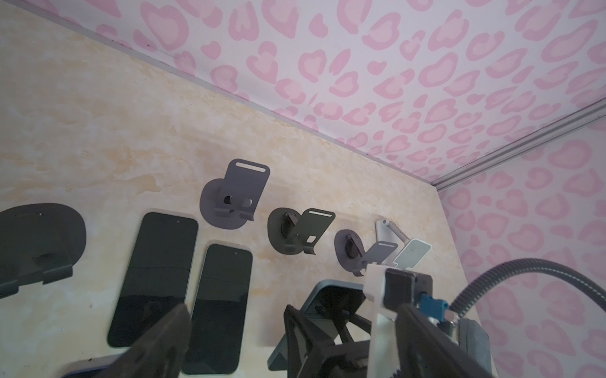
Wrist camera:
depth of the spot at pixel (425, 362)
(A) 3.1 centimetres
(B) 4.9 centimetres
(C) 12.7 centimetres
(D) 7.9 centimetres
D
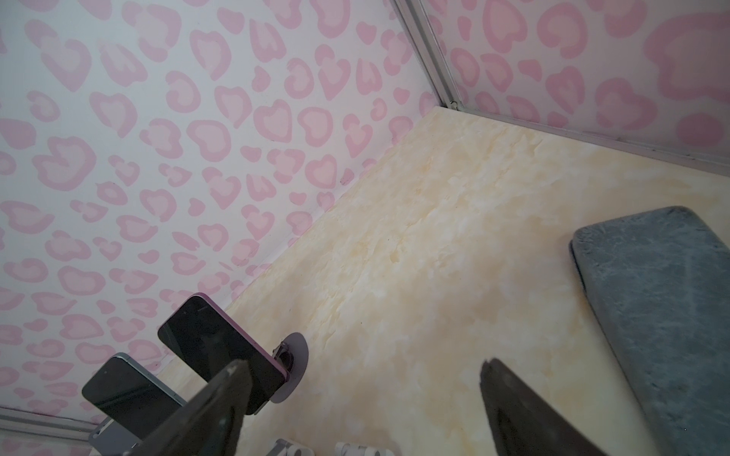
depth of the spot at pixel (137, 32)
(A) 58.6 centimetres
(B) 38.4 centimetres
B
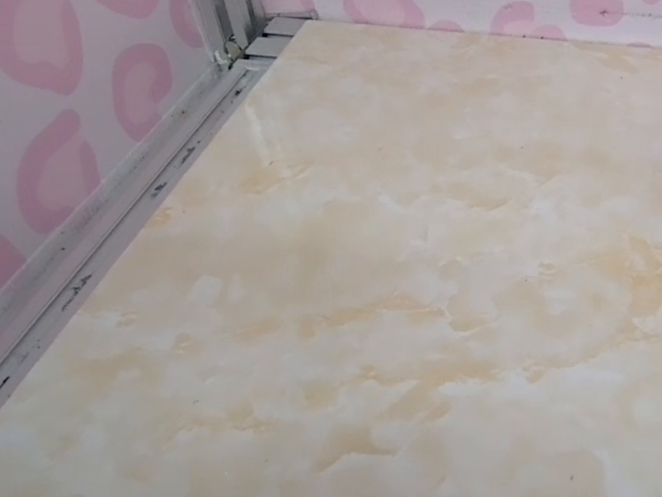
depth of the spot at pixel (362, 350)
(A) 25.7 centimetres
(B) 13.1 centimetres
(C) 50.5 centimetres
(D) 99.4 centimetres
A
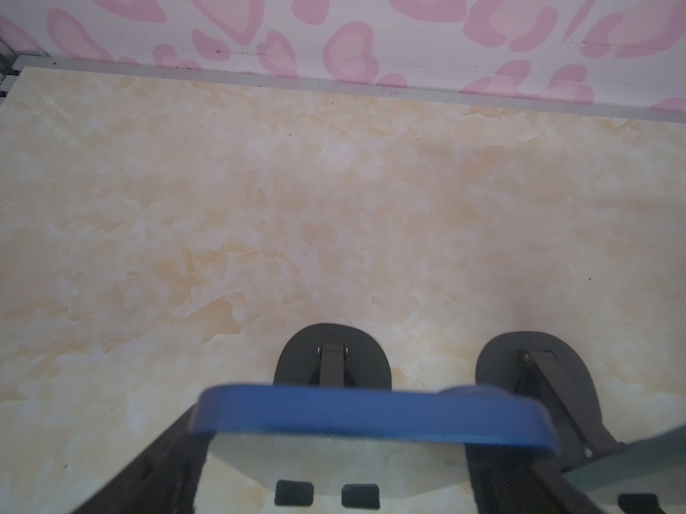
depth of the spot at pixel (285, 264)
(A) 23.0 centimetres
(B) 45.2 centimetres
A
